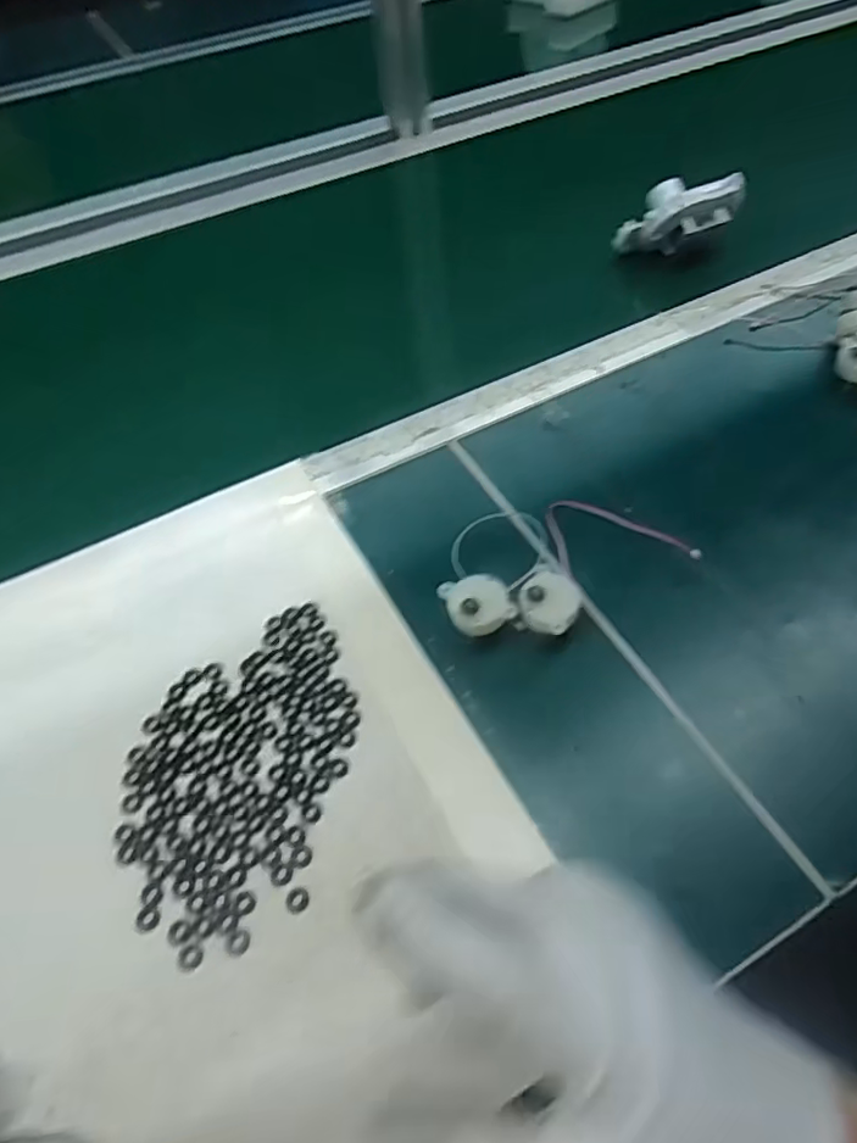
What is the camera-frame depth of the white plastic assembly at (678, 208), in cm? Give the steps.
Edge pixels: (613, 250), (744, 174)
Real size across the view ≈ 13.0 cm
Size in the image = √((744 - 613)² + (250 - 174)²) = 151 px
Focal length ≈ 700 px
Distance = focal length · real size / size in the image = 700 · 13.0 / 151 = 60.3 cm
